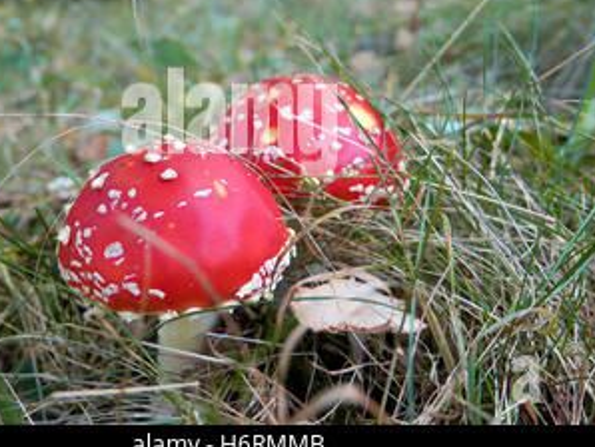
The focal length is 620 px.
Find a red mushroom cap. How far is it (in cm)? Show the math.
Pixel: (172, 232)
Endpoints: (58, 238), (282, 224)
Span in the image = sqrt((282 - 58)^2 + (238 - 224)^2) = 224 px
True span ≈ 8.2 cm
Depth = focal length * true span / span in the image = 620 * 8.2 / 224 = 22.7 cm
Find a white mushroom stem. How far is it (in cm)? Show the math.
Pixel: (184, 340)
Endpoints: (162, 370), (206, 310)
Span in the image = sqrt((206 - 162)^2 + (370 - 310)^2) = 74 px
True span ≈ 3.3 cm
Depth = focal length * true span / span in the image = 620 * 3.3 / 74 = 27.6 cm
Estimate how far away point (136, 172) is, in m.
0.241
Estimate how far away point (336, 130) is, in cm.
28.3
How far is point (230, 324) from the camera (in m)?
0.268
